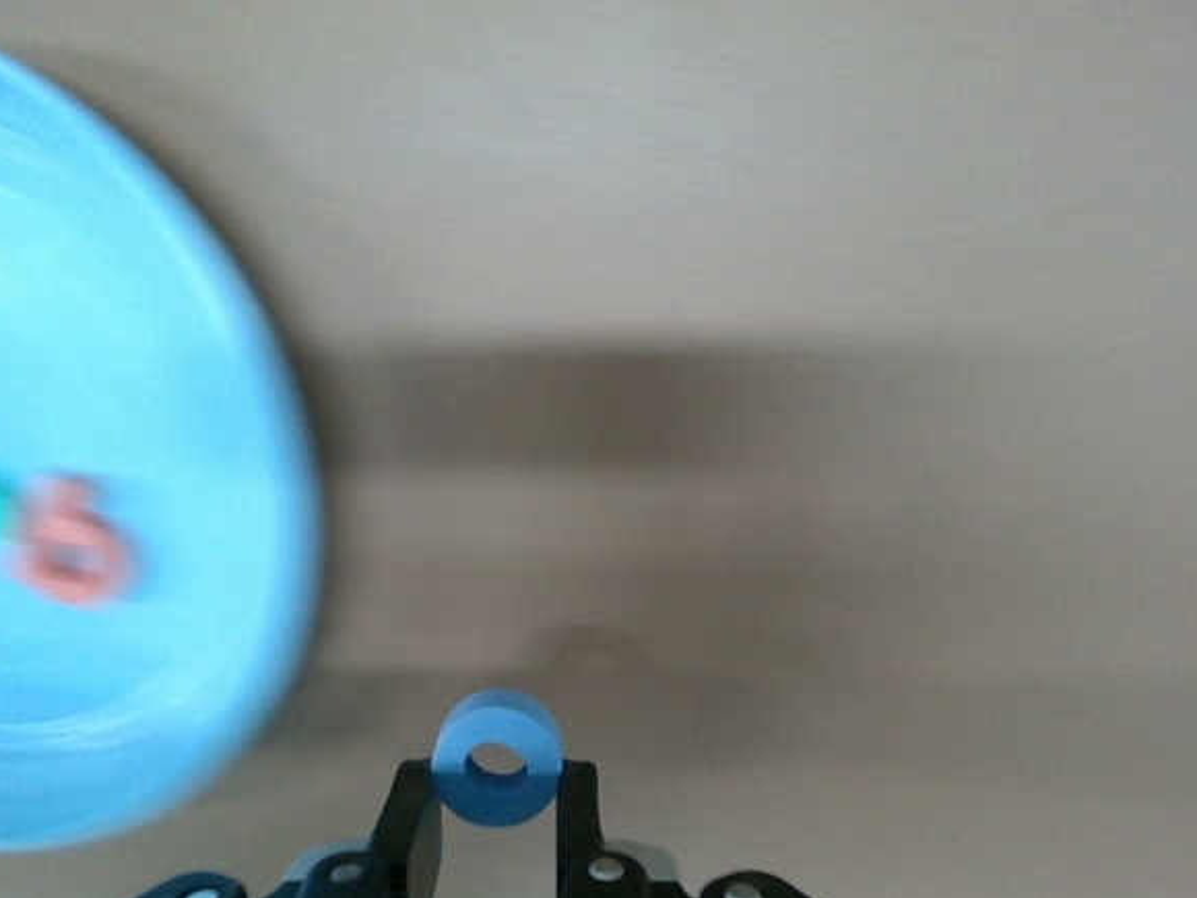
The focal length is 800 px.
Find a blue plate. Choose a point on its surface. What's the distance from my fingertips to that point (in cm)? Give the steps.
Where the fingertips would meet: pixel (494, 806), depth ≈ 16.4 cm
Blue plate: pixel (77, 345), depth ≈ 18.6 cm
Forward = object depth − fingertip depth = 18.6 − 16.4 = 2.2 cm
Right of the fingertips ≈ -9.9 cm
Down from the fingertips ≈ -9.9 cm
Distance = √(forward² + right² + down²) = √(2.2² + (-9.9)² + (-9.9)²) = 14.2 cm
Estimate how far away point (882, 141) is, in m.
0.169
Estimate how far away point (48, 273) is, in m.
0.182
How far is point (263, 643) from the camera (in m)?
0.191
